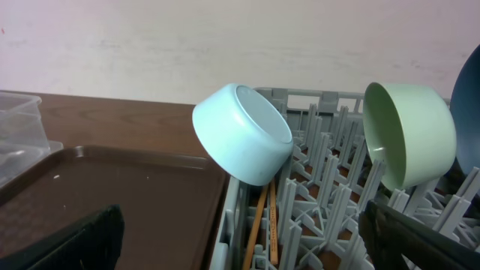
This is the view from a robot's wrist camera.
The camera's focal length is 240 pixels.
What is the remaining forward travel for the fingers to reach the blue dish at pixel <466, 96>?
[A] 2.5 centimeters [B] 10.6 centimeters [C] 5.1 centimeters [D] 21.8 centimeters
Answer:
[D]
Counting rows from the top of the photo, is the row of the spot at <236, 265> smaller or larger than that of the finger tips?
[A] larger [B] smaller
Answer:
[A]
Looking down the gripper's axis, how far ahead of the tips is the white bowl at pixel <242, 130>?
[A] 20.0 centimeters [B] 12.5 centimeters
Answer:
[B]
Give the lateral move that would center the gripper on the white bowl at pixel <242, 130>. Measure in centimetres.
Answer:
right by 0.3 centimeters
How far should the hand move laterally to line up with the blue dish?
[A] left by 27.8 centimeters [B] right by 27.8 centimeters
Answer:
[B]
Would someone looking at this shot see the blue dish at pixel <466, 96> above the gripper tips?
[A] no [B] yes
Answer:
[B]
